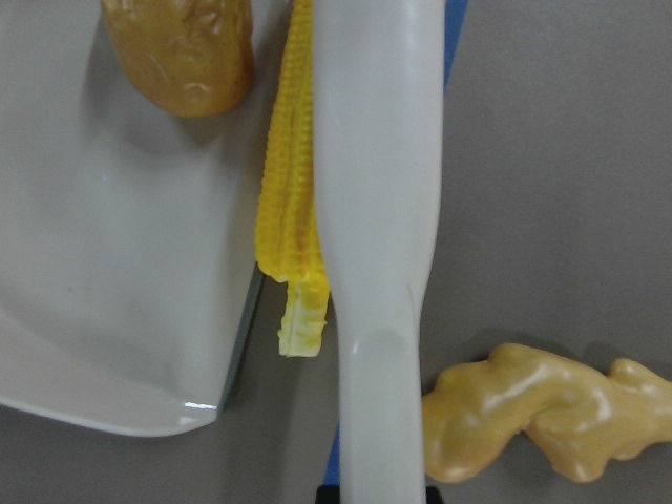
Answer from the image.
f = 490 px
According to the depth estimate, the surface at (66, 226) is 0.222 m from the camera.
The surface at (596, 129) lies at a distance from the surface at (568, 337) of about 0.098 m.
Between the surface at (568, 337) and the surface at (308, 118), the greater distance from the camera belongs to the surface at (568, 337).
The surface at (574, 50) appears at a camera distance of 0.229 m.
